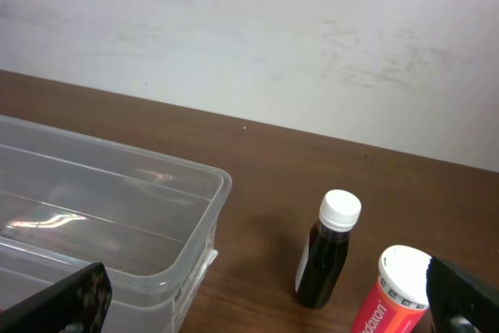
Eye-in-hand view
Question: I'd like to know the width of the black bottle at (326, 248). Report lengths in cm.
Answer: 3 cm

